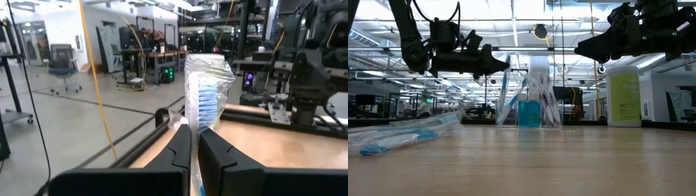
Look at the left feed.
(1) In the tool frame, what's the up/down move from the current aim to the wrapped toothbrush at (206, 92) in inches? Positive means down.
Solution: -1.0
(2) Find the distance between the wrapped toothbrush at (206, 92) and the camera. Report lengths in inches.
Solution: 3.9
